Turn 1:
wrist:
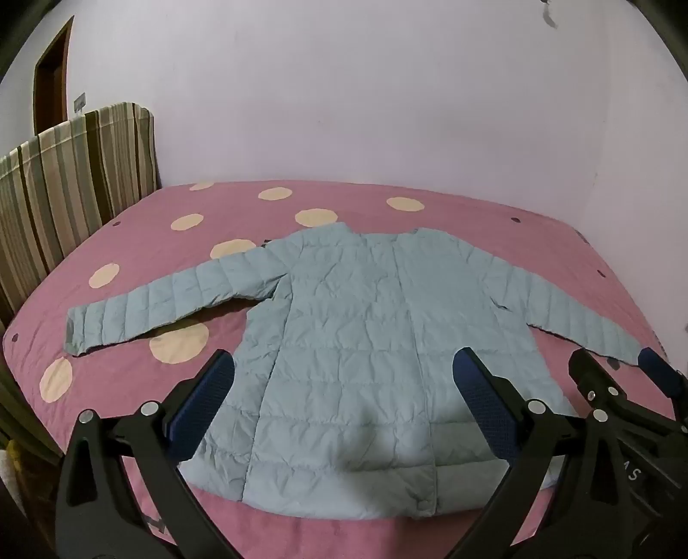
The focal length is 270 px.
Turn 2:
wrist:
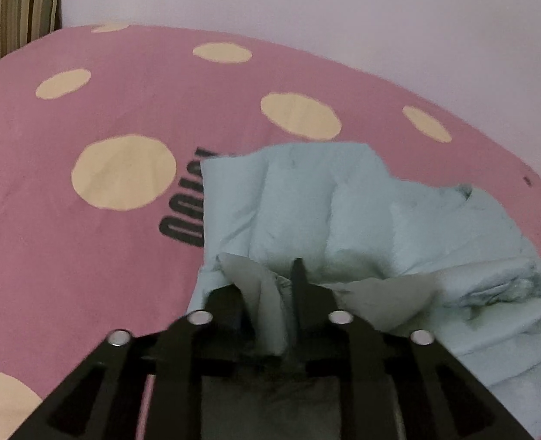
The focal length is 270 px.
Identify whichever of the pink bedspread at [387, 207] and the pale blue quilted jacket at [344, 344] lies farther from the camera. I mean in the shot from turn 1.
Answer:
The pink bedspread is deeper.
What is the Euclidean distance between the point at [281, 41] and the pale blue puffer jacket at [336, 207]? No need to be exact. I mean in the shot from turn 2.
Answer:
48 cm
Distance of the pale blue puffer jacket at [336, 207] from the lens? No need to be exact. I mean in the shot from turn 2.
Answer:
It's about 21 cm away.
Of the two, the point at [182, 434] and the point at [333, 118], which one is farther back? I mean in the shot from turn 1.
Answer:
Probably the point at [333, 118].
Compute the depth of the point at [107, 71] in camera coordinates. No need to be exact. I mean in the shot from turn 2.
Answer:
31 cm from the camera.
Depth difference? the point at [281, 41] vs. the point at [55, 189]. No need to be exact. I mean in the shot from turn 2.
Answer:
32 cm farther.
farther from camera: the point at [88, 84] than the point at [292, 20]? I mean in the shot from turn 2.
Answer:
no
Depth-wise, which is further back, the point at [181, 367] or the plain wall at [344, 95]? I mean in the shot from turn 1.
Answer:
My answer is the plain wall at [344, 95].
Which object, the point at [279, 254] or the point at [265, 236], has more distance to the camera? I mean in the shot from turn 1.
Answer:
It would be the point at [265, 236].
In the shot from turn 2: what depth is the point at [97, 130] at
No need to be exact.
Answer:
The depth is 23 cm.
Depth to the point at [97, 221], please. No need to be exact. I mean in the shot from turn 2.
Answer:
17 cm from the camera.
